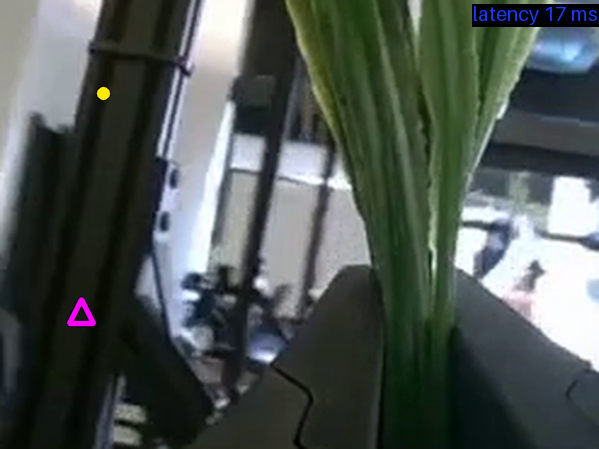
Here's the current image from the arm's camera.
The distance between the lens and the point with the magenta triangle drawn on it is 0.3 m.
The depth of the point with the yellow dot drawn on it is 0.3 m.
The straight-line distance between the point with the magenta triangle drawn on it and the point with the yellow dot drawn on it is 0.1 m.
